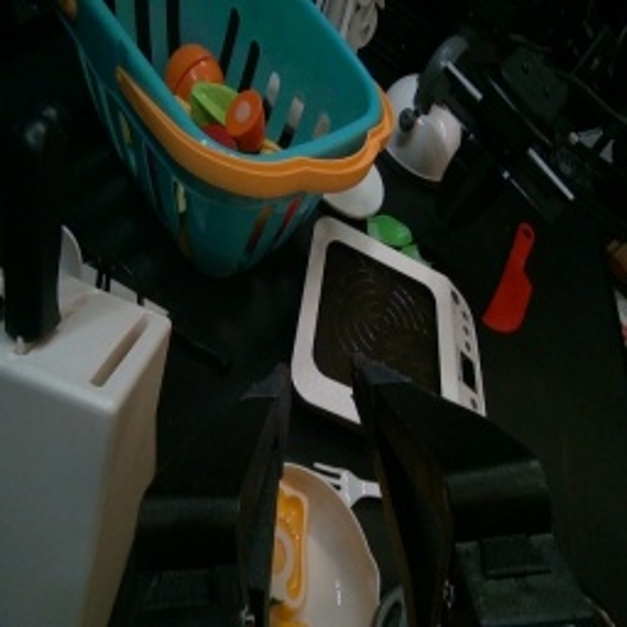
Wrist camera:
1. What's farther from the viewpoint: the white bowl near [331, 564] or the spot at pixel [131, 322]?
The white bowl near [331, 564].
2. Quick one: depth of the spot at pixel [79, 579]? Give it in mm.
Approx. 144 millimetres.
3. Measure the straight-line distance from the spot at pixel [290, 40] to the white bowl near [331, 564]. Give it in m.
Approx. 0.307 metres.
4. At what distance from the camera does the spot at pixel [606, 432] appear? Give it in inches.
Approx. 15.2 inches.
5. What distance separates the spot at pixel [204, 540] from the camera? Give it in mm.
Approx. 71 millimetres.
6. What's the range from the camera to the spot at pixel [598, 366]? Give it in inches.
Approx. 16.9 inches.
